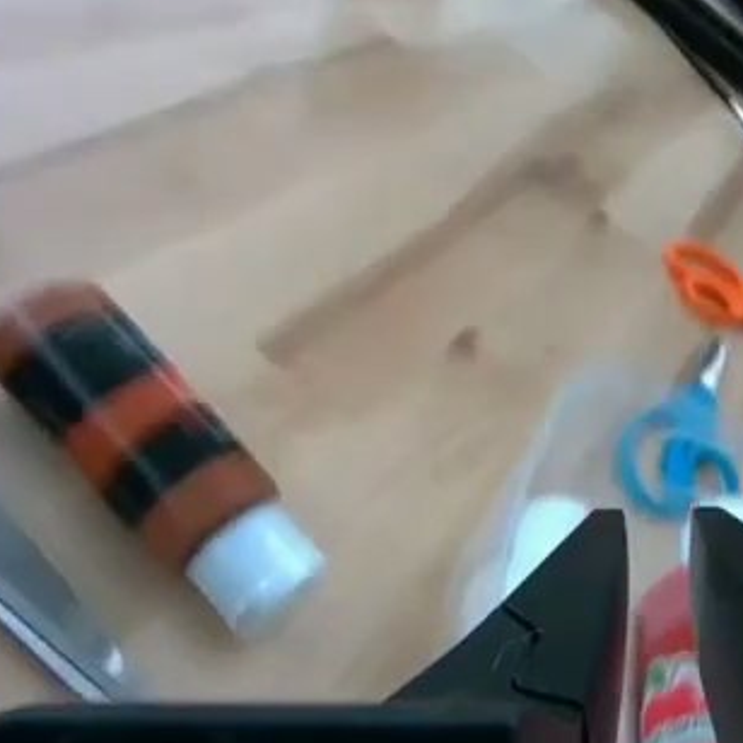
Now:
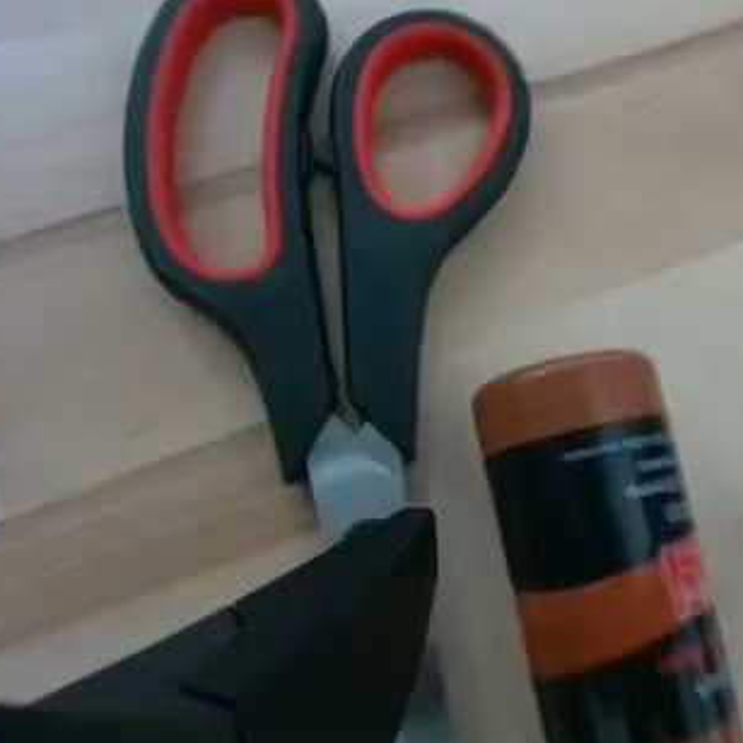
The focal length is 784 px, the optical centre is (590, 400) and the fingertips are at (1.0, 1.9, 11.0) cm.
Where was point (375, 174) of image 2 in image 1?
out of view
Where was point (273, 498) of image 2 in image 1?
out of view
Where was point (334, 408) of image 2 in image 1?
out of view
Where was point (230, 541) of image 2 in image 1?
out of view
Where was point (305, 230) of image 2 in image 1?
out of view
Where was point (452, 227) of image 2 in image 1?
out of view
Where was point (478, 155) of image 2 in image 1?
out of view
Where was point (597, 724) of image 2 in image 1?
[149, 477]
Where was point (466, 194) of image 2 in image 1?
out of view
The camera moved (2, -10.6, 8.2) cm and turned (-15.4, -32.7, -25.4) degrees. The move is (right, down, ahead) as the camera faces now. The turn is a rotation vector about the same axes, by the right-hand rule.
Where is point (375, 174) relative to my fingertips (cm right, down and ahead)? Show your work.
Match in image 1: out of view, so can't triangulate
Depth by eye ≈ 15.0 cm
Right of the camera = (x - centre x) * depth / focal length = (375 - 590) * 15.0 / 784 = -4.1 cm
Down from the camera = (y - centre y) * depth / focal length = (174 - 400) * 15.0 / 784 = -4.3 cm
From the fingertips = (right, down, depth) - fingertips = (-4.1, -4.3, 15.0) - (1.0, 1.9, 11.0) = (-5.1, -6.2, 4.0) cm
Between the fingers? no
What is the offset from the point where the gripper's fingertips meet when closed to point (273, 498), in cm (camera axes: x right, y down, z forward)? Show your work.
Match in image 1: out of view, so can't triangulate
Depth by eye ≈ 14.3 cm
Right of the camera = (x - centre x) * depth / focal length = (273 - 590) * 14.3 / 784 = -5.8 cm
Down from the camera = (y - centre y) * depth / focal length = (498 - 400) * 14.3 / 784 = 1.8 cm
From the fingertips = (right, down, depth) - fingertips = (-5.8, 1.8, 14.3) - (1.0, 1.9, 11.0) = (-6.8, -0.1, 3.3) cm
Between the fingers? no
